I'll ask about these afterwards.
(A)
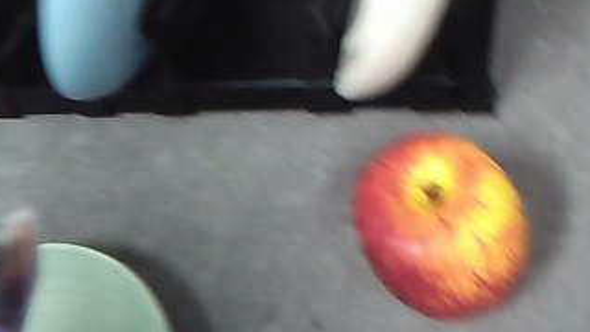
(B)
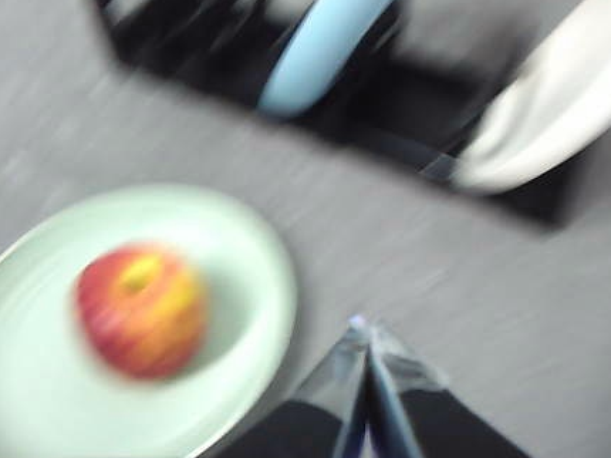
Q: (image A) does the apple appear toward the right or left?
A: right
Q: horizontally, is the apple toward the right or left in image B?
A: left
